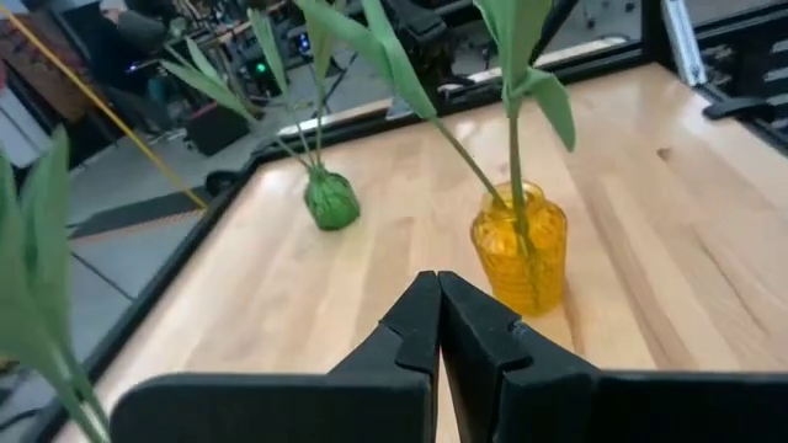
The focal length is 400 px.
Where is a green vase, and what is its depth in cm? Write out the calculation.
Location: (329, 196)
Edge pixels: (315, 166), (343, 226)
Size in the image = √((343 - 315)² + (226 - 166)²) = 66 px
Actual size ≈ 8.8 cm
Distance from the camera = focal length · actual size / size in the image = 400 · 8.8 / 66 = 53.3 cm
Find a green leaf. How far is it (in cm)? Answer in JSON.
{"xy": [261, 23], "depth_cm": 49.4}
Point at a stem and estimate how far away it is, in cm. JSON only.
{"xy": [436, 122], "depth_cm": 28.1}
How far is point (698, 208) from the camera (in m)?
0.371
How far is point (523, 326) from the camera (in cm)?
7.3
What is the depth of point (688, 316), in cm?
29.2
